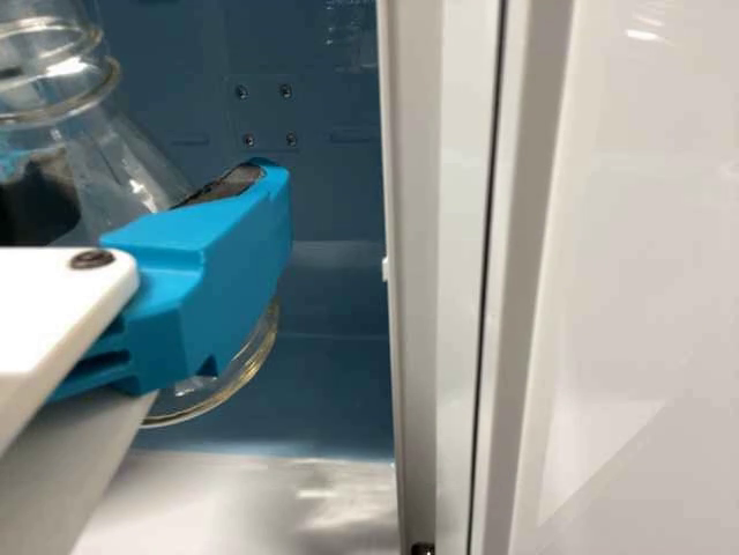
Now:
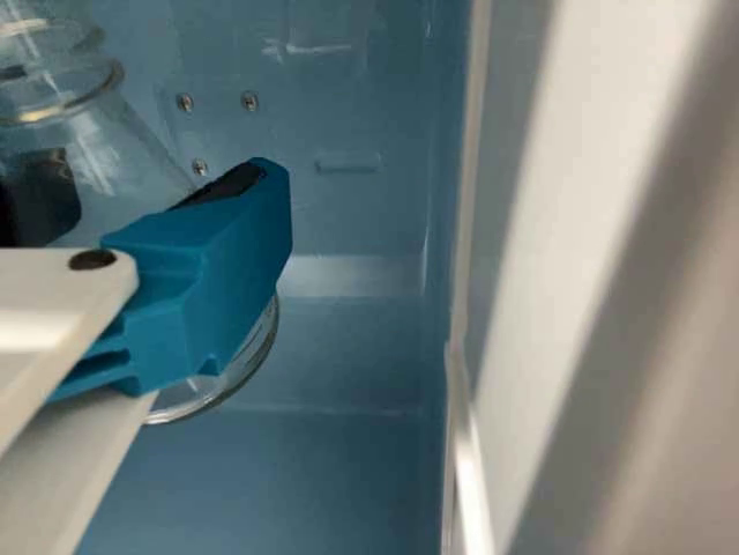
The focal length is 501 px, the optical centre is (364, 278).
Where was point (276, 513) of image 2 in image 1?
[299, 400]
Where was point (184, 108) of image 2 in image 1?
[240, 96]
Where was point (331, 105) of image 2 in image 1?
[343, 93]
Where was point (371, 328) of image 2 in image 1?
[373, 269]
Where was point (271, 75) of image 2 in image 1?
[301, 73]
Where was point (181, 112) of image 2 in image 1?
[238, 100]
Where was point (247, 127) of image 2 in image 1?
[283, 111]
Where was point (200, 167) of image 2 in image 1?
[249, 140]
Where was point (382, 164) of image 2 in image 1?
[379, 136]
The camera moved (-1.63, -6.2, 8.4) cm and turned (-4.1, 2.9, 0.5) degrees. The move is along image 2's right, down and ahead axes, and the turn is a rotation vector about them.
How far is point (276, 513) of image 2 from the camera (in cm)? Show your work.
In image 1: (299, 400)
Lens distortion: small
Corrected for the turn = (299, 400) rotated by (4.1, -2.9, -0.5) degrees = (275, 364)
Shift in y = 364 - 513 = -149 px
Pixels from centre = 364 - 278 = 86 px
Depth = (focal length * move down - pixels from centre * move ahead) / shift = (501 * (-6.2) - 86 * 8.4) / (-149) = (-3106.2 - 722.4) / (-149) = -3828.6 / (-149) = 25.7 cm
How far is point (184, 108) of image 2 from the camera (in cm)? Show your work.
In image 1: (240, 96)
Lens distortion: small
Corrected for the turn = (240, 96) rotated by (4.1, -2.9, -0.5) degrees = (207, 53)
Shift in y = 53 - 108 = -55 px
Pixels from centre = 53 - 278 = -225 px
Depth = (focal length * move down - pixels from centre * move ahead) / shift = (501 * (-6.2) - (-225) * 8.4) / (-55) = (-3106.2 - (-1890)) / (-55) = -1216.2 / (-55) = 22.1 cm
